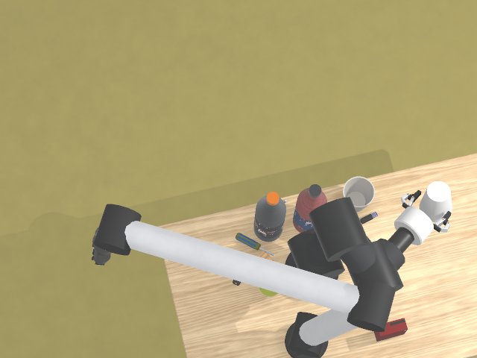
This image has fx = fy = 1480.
Find which of pixel (53, 260) and the bottle seen at (269, 217) lies farther from the camera. Pixel (53, 260) is the farther one.
Would you say pixel (294, 192) or the cup seen at (436, 201) is farther from the camera? It's pixel (294, 192).
If I drew a straight line from the box seen at (392, 330) to the cup seen at (436, 201), how long would it be? [m] No need to be exact. Best guess: 0.4m.
So which is further, pixel (53, 21) or pixel (300, 327)? Pixel (53, 21).
Taking the box seen at (392, 330) as the closer one, how much farther is pixel (150, 159)? [m] No need to be exact. Pixel (150, 159) sits 1.0m further back.
